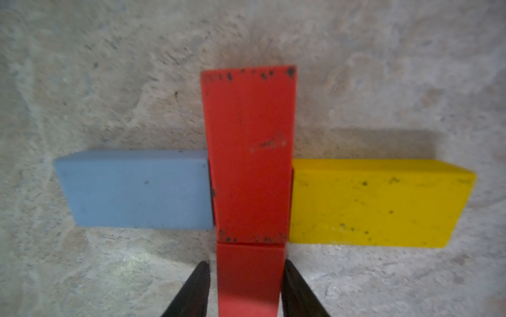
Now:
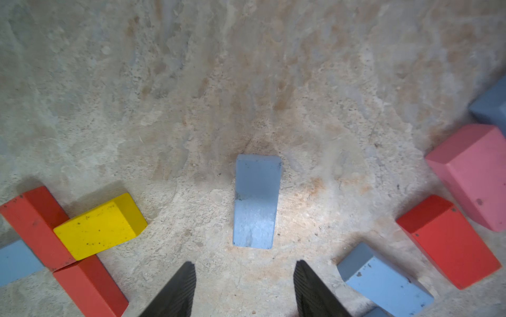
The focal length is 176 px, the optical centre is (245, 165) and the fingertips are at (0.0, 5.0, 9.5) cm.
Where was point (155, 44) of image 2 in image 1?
out of view
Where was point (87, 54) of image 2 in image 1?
out of view
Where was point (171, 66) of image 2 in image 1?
out of view
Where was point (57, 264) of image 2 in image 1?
[244, 234]
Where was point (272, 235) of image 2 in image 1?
out of view
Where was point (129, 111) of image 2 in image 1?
out of view
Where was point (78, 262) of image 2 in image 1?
[284, 246]
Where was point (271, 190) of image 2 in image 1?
out of view
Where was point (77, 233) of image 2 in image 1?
[341, 199]
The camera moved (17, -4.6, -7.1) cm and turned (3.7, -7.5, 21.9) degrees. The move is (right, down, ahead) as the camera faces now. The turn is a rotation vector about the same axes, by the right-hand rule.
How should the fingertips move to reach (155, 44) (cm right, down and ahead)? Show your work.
In image 1: out of view, so can't triangulate
Depth ≈ 10.0 cm
Right of the camera ≈ -5.1 cm
Down from the camera ≈ -6.5 cm
From the fingertips = (right, down, depth) − fingertips = (-5.1, -6.5, 10.0) − (0.0, 5.0, 9.5) = (-5.1, -11.5, 0.5) cm
Would closing now pinch that exact spot? no
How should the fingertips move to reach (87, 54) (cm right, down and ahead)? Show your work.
In image 1: out of view, so can't triangulate
Depth ≈ 10.4 cm
Right of the camera ≈ -9.3 cm
Down from the camera ≈ -6.2 cm
From the fingertips = (right, down, depth) − fingertips = (-9.3, -6.2, 10.4) − (0.0, 5.0, 9.5) = (-9.3, -11.2, 0.9) cm
Would closing now pinch that exact spot? no
